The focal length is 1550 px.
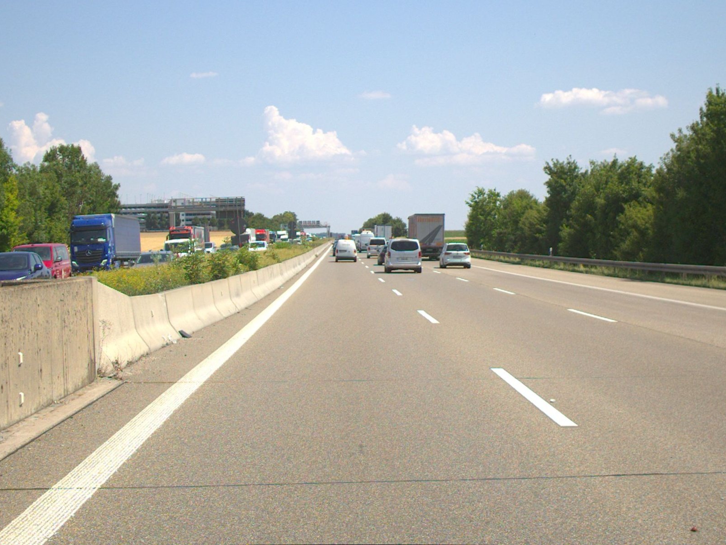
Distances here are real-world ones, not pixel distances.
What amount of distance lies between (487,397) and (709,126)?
60.8 metres

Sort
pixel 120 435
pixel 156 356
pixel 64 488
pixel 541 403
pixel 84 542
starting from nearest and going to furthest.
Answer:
pixel 84 542 → pixel 64 488 → pixel 120 435 → pixel 541 403 → pixel 156 356

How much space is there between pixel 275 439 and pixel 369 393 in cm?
400

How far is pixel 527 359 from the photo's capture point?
2121 cm

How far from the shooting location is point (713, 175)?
226ft

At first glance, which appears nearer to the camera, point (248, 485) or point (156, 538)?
point (156, 538)

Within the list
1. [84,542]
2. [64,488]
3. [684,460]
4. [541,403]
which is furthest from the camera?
[541,403]

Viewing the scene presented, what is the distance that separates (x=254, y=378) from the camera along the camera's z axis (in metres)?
18.0

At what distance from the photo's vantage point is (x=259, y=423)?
533 inches

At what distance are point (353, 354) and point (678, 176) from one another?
60119mm

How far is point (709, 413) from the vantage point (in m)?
14.5

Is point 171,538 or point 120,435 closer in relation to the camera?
point 171,538

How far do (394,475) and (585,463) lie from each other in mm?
1511

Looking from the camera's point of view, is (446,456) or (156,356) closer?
(446,456)

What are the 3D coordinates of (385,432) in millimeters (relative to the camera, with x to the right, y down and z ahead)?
(191, 1310, 12851)

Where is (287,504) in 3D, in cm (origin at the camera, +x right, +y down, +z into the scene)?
(-45, 138, 929)

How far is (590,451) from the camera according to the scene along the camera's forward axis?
11.7 m

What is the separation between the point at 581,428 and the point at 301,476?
368cm

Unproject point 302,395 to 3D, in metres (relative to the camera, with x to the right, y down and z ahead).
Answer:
(-0.63, 1.26, 16.12)

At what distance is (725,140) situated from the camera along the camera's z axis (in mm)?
70947

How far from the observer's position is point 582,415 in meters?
14.2

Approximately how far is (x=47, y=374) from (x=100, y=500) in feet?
14.2

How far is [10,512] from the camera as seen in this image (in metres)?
8.96
